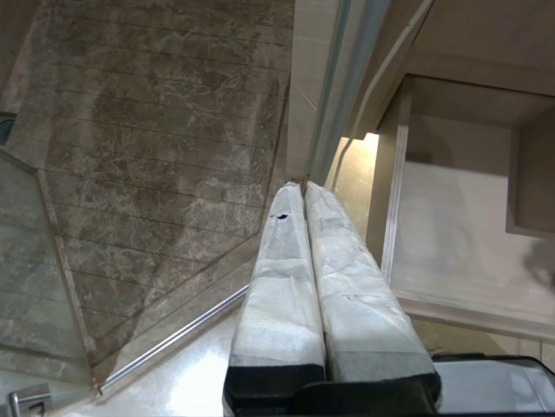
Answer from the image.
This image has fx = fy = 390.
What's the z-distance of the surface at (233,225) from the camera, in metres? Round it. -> About 0.87 metres
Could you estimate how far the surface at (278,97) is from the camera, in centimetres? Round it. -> About 96 centimetres
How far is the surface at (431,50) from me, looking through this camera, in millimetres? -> About 497 millimetres
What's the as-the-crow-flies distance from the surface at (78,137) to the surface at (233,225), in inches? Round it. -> About 17 inches
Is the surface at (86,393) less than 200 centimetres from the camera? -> Yes
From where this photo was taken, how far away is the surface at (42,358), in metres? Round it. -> About 0.62 metres
